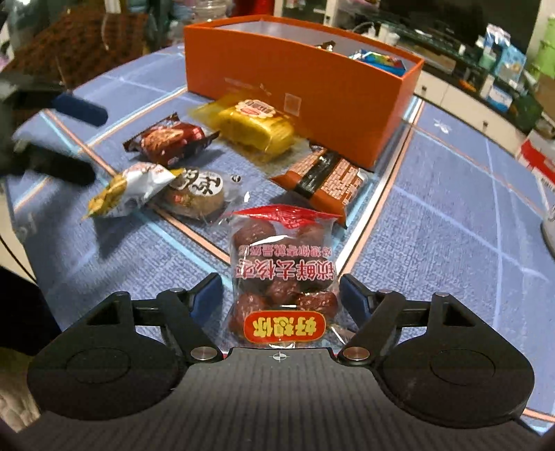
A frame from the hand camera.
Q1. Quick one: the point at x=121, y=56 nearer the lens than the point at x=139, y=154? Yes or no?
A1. no

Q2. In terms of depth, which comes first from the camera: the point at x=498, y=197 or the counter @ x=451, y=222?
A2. the counter @ x=451, y=222

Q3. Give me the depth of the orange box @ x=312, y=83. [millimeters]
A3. ~220 millimetres

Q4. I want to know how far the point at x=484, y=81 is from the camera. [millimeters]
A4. ~932 millimetres

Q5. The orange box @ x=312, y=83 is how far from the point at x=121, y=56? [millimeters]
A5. ~1371 millimetres

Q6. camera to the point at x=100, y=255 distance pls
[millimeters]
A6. ~163 millimetres

